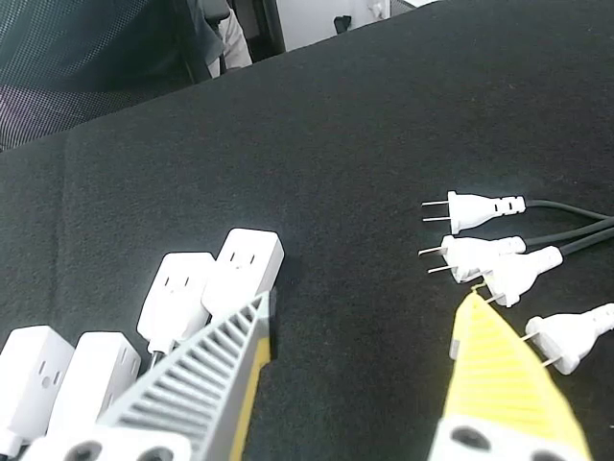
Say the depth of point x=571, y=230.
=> 24.8 centimeters
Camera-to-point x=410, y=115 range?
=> 34.6 centimeters
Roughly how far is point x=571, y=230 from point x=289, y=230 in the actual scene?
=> 16.6 centimeters
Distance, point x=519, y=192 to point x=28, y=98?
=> 57.5 centimeters
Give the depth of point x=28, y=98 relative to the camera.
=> 54.8 centimeters
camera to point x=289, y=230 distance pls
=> 28.6 centimeters
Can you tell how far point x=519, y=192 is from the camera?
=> 27.2 centimeters
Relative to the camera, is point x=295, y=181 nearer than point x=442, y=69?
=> Yes
